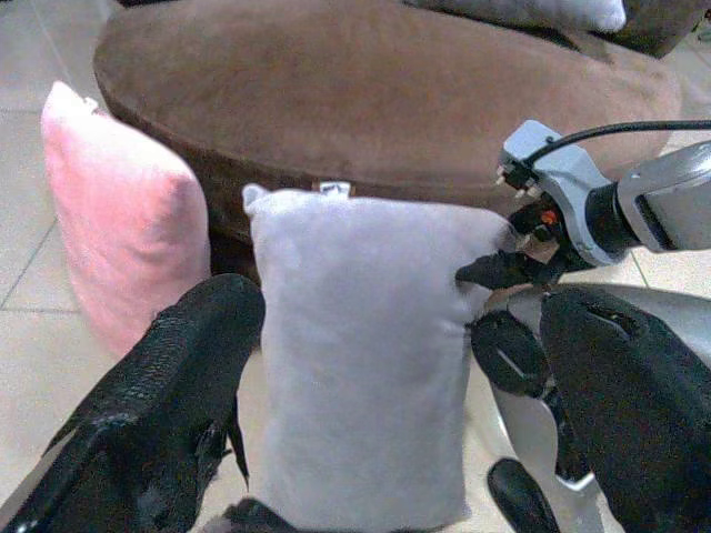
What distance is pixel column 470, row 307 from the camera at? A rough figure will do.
16 inches
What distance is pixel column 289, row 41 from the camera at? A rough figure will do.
19 inches
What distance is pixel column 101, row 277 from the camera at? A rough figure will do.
21 inches
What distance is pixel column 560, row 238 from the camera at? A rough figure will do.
13 inches
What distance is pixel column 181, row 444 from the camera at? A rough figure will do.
3 inches
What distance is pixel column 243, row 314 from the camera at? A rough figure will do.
3 inches
